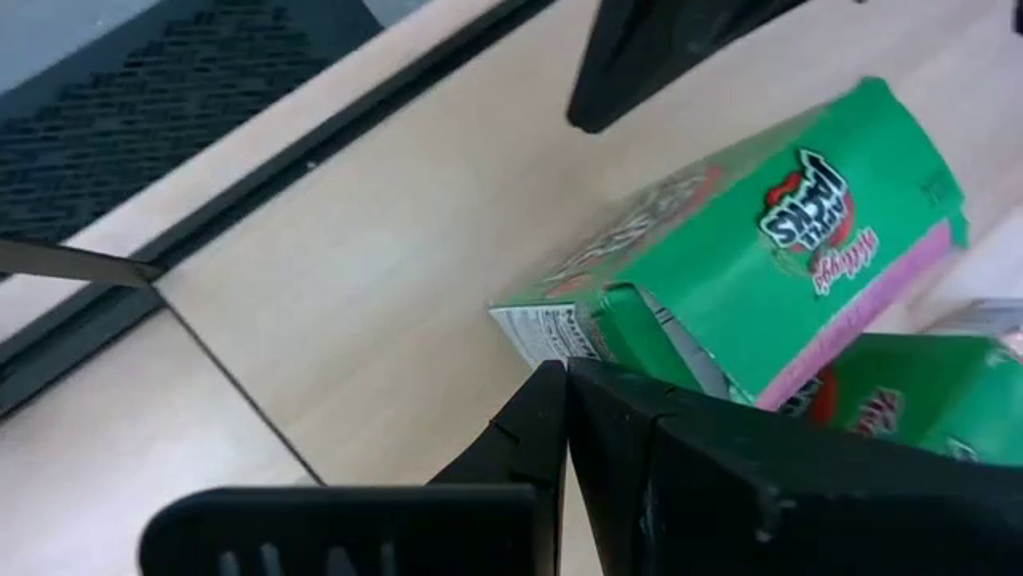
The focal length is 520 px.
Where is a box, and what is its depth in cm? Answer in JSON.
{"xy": [761, 250], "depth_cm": 9.1}
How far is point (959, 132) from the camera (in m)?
0.256
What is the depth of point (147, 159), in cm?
46.2
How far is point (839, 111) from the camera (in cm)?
9.7
